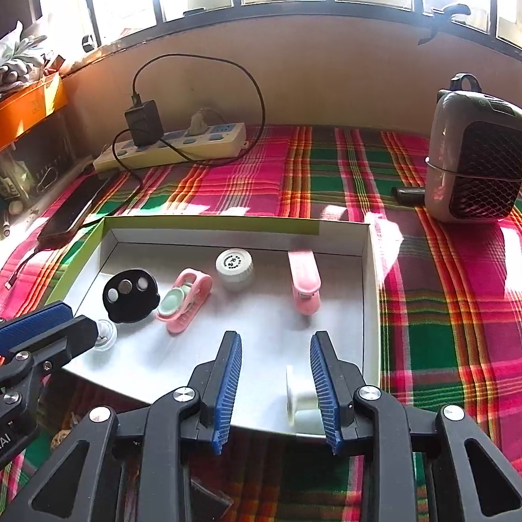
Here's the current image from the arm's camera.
### If this photo were mirrored left to right, would the black disc end up on the left half?
no

### If this image had been mistakenly mirrored left-to-right, on which side of the black gadget would the pink clip appear, left or right?
left

### Which of the mint insert or the white spool would come nearer the other if slid rightward in the camera's view?
the mint insert

### Would it be wrong to say the black disc is in the right half of the picture?
yes

### A person stands opposite the camera, facing it. Is 'reach left from the mint insert' the right advice for getting the white spool?
yes

### Trimming the image upward from its lower edge, which of the white cap at (x=234, y=266) or the white spool is the last to be trimmed off?
the white cap

